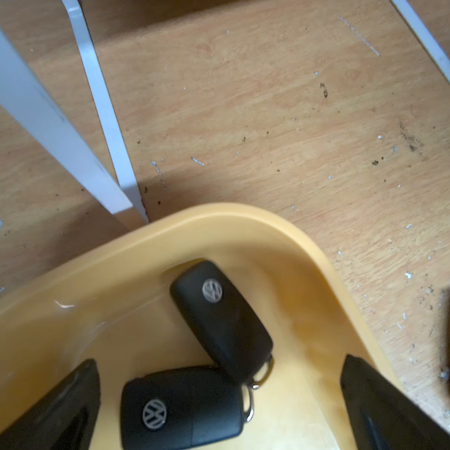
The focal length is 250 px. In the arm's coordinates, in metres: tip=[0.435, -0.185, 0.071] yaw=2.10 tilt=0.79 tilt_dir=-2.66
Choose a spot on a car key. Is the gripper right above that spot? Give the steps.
Car key: at (180, 408)
Spot straight below the gripper: (214, 357)
Offset right in the picture ≈ -0.017 m
Offset up in the picture ≈ -0.024 m
Picture right, in the arm's axes = (cos(yaw), sin(yaw)) = (cos(2.10), sin(2.10)) = (-0.505, 0.863)
Picture up, in the arm's axes = (-sin(yaw), cos(yaw)) = (-0.863, -0.505)
Move = offset right × picture right + offset up × picture up = -0.017 × (-0.505, 0.863) + (-0.024) × (-0.863, -0.505) = (0.029, -0.003) m
New position = tip + move = (0.435, -0.185) + (0.029, -0.003) = (0.464, -0.188) m
Length of the move = √(0.029² + (-0.003)²) = 0.029 m
Lined up (within 0.02 m)? 0.029 ≥ 0.02, so no
